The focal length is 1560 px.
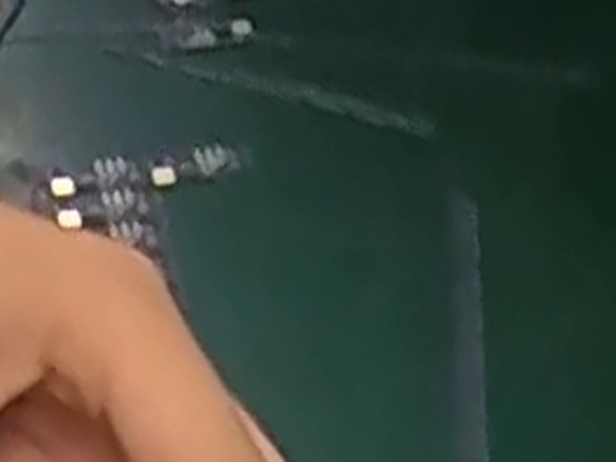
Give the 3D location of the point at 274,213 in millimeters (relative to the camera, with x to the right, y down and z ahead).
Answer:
(-9, -5, 437)

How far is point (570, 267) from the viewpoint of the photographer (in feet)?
1.944

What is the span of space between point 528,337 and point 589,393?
40 mm

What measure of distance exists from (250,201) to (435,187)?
0.064m

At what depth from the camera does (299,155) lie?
0.417 m

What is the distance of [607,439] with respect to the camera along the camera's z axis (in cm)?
63.8

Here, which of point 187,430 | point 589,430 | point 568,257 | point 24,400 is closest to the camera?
point 187,430

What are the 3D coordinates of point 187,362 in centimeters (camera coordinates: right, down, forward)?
(-2.0, 2.2, 26.2)

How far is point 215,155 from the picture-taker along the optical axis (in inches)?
16.14

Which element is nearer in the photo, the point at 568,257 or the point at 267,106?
the point at 267,106

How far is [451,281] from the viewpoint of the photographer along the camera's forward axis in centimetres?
39.4

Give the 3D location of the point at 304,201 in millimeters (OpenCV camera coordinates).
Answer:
(-1, -8, 429)

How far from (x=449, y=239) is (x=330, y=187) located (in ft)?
0.131

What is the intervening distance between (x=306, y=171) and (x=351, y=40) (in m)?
0.078

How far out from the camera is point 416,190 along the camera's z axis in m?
0.393

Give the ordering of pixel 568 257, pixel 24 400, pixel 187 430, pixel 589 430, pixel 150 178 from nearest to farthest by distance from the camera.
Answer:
pixel 187 430 < pixel 24 400 < pixel 150 178 < pixel 568 257 < pixel 589 430

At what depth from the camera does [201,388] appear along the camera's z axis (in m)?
0.261

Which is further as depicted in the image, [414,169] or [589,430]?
[589,430]

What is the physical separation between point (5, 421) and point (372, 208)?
0.465 ft

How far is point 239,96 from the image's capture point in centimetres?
42.4

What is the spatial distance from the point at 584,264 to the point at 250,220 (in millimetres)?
176

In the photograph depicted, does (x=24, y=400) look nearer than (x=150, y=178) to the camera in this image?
Yes

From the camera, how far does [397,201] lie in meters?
0.401
